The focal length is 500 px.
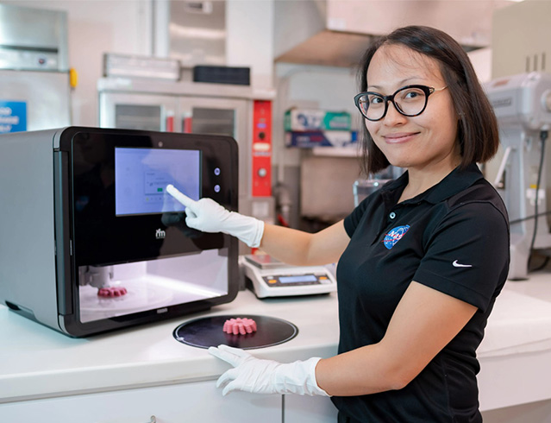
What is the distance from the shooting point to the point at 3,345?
3.46 feet

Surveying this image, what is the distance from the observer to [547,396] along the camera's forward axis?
133 centimetres

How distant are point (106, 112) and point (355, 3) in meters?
1.76

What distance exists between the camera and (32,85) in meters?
3.15

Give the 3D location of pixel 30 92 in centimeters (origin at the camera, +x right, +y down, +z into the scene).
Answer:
(-154, -74, 315)

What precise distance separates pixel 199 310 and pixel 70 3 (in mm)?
3214

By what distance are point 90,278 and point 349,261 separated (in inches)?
26.9

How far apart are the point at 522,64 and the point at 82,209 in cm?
216

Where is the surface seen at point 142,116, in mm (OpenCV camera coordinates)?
(-910, -653, 3436)

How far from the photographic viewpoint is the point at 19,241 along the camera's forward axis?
115 cm

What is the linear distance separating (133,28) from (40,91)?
99 centimetres

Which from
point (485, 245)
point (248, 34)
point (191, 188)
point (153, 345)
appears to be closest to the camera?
point (485, 245)

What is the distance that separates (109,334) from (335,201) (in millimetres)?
3354

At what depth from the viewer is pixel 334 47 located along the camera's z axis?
3.71 meters

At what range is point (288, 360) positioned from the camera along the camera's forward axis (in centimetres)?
107

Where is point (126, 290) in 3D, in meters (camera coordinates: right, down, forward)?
(-0.41, 0.22, 1.39)

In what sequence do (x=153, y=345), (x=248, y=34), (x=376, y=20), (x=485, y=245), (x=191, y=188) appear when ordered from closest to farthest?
(x=485, y=245), (x=153, y=345), (x=191, y=188), (x=376, y=20), (x=248, y=34)

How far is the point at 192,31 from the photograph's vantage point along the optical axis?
154 inches

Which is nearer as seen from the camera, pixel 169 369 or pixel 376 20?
pixel 169 369

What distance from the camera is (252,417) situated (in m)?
1.06

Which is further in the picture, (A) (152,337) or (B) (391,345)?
(A) (152,337)

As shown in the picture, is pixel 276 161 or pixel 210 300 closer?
pixel 210 300

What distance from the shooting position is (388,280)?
952 millimetres
